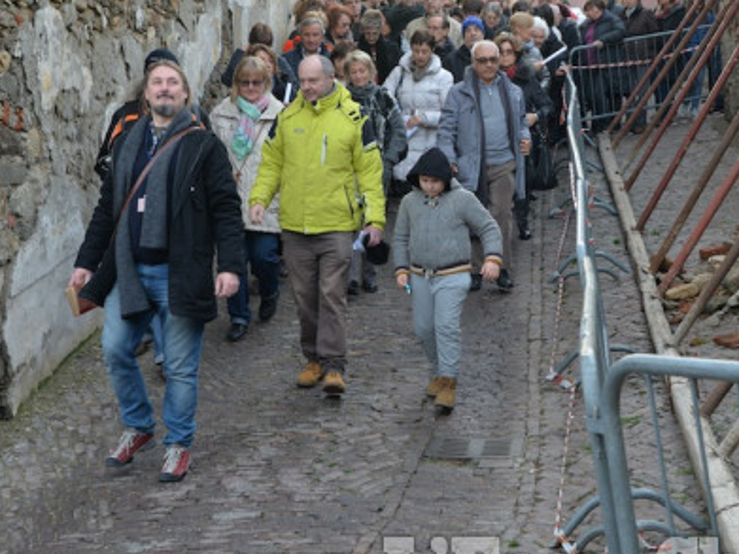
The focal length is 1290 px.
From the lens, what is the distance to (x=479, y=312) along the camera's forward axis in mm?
8707

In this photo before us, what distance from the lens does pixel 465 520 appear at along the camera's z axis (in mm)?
5164

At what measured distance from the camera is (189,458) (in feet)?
19.4

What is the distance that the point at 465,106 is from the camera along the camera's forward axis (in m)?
9.08

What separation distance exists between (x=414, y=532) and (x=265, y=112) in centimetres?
390

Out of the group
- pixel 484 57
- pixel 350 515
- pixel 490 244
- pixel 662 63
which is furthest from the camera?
pixel 662 63

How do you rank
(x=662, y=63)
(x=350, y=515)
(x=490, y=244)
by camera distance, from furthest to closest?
(x=662, y=63) → (x=490, y=244) → (x=350, y=515)

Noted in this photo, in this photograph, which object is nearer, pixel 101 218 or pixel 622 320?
pixel 101 218

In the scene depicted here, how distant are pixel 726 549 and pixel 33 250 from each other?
3.95 meters

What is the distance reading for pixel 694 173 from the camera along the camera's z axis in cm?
1217

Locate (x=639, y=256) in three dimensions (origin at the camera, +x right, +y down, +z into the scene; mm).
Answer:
(1989, -152, 9434)

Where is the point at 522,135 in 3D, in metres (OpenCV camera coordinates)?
(1.12, -1.04, 9.37)

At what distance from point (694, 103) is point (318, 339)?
9519 mm

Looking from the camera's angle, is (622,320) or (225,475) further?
(622,320)

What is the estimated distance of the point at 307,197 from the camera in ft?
22.8

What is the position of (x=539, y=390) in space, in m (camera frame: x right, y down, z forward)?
(0.93, 0.62, 7.08)

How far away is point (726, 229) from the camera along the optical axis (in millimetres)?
9948

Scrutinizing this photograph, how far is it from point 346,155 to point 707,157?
6.71m

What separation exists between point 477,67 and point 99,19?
2703 mm

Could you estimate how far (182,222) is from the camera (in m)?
5.77

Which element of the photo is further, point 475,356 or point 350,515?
point 475,356

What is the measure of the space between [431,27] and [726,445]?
6795 mm

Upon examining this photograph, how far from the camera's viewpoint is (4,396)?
6.37m
